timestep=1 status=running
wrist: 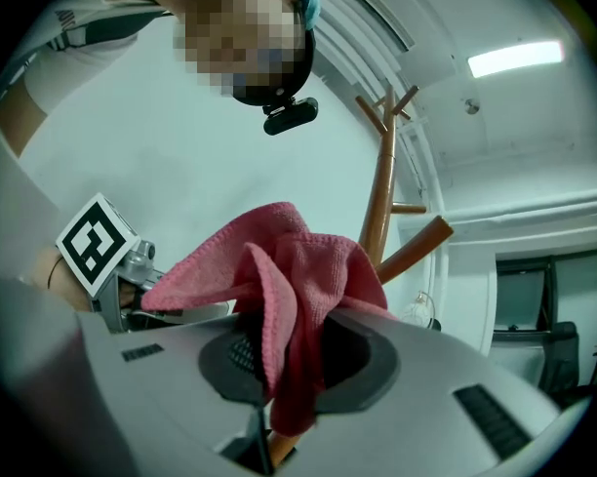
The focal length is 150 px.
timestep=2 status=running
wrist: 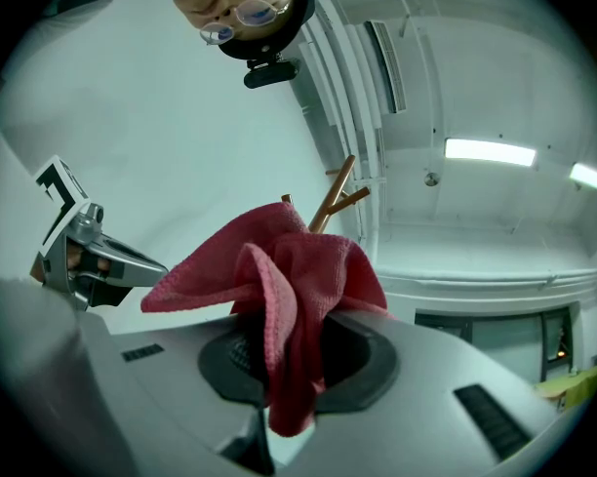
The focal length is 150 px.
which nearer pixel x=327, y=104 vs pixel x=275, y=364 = Pixel x=275, y=364
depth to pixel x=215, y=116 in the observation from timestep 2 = 52.5 centimeters
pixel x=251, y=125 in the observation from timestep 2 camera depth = 70.3 centimeters
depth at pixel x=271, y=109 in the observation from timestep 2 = 80.6 centimeters
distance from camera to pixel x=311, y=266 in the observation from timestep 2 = 9.4 centimeters
